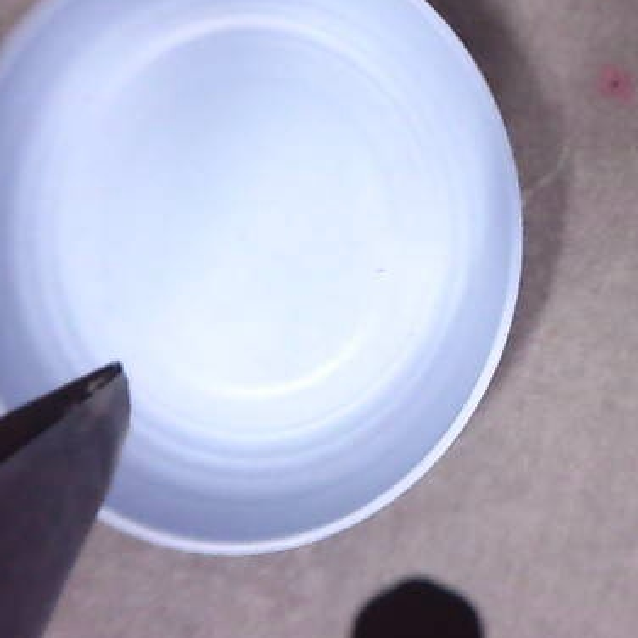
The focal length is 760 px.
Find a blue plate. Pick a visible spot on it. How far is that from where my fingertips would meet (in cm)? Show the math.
Where the fingertips would meet: pixel (406, 386), depth ≈ 13.4 cm
Blue plate: pixel (233, 233), depth ≈ 27.4 cm
Forward = object depth − fingertip depth = 27.4 − 13.4 = 14.0 cm
Right of the fingertips ≈ -6.2 cm
Down from the fingertips ≈ -2.8 cm
Distance = √(forward² + right² + down²) = √(14.0² + (-6.2)² + (-2.8)²) = 15.6 cm
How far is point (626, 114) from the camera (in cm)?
24.4
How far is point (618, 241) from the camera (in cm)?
24.5
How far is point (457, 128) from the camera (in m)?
0.256
